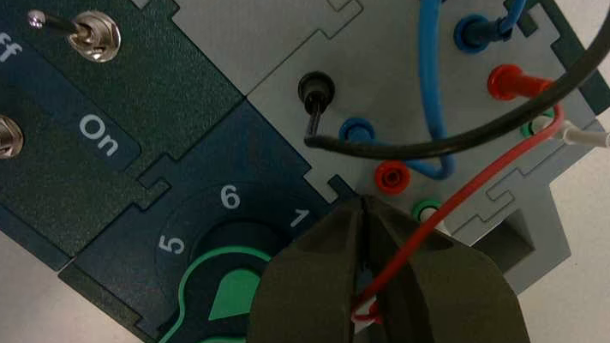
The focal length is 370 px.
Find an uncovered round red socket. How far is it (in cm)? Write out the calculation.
Pixel: (392, 177)
Endpoints: (374, 178), (410, 178)
Size in the image = 410 - 374 = 36 px
Physical size ~ 1.4 cm
Distance from the camera = focal length * physical size / size in the image = 370 * 1.4 / 36 = 14.4 cm
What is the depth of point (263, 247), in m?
0.13
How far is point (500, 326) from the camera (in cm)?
6.9
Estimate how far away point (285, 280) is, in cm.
7.4
